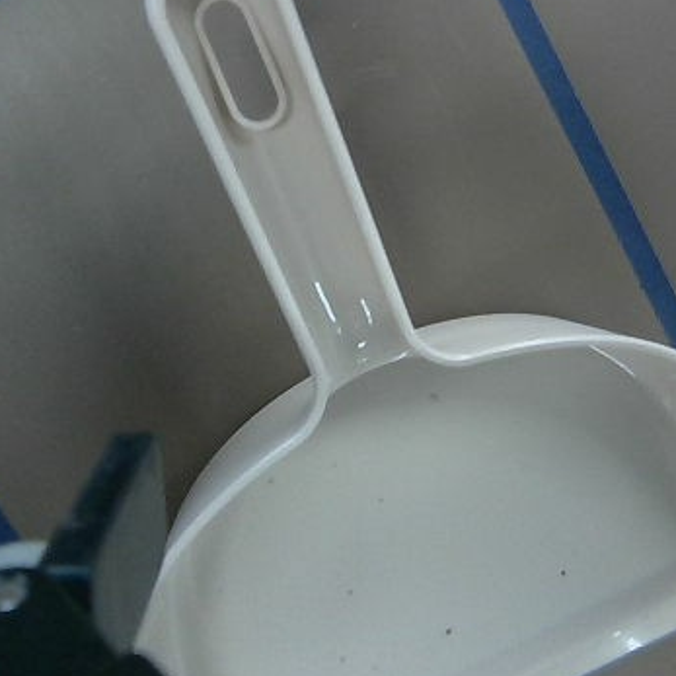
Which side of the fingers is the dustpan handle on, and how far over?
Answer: left: 1.9 in
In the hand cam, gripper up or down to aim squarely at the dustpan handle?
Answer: up
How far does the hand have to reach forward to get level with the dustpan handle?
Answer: 5.9 in
